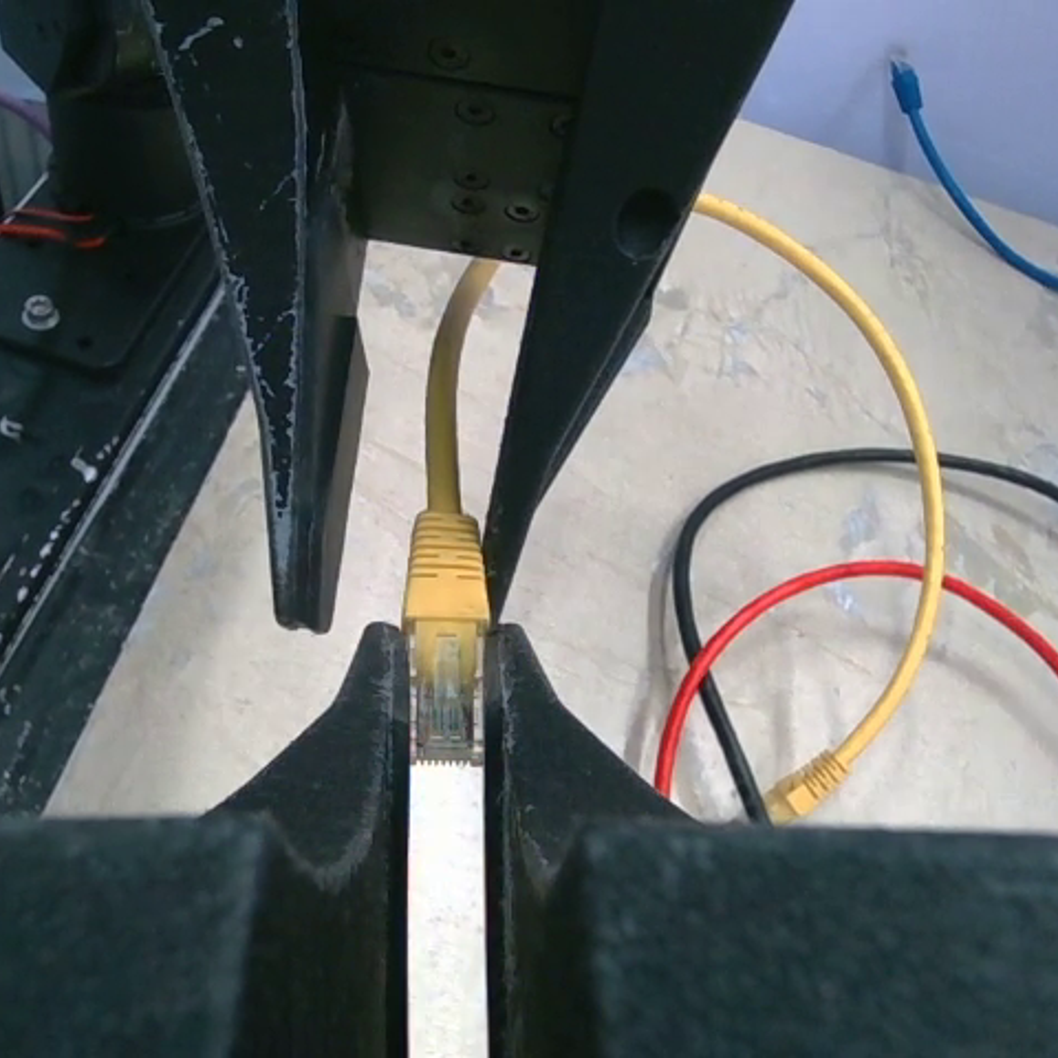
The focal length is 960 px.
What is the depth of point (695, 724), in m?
0.337
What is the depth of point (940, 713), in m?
0.361
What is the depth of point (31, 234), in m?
0.381
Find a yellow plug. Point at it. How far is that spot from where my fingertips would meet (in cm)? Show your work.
Where the fingertips would meet: pixel (448, 712), depth ≈ 14.8 cm
Yellow plug: pixel (446, 583), depth ≈ 14.8 cm
Ahead = object depth - fingertip depth = 14.8 - 14.8 = 0.0 cm
Right of the fingertips ≈ 0.0 cm
Down from the fingertips ≈ -2.0 cm
Total distance = √(ahead² + right² + down²) = √(0.0² + 0.0² + (-2.0)²) = 2.0 cm
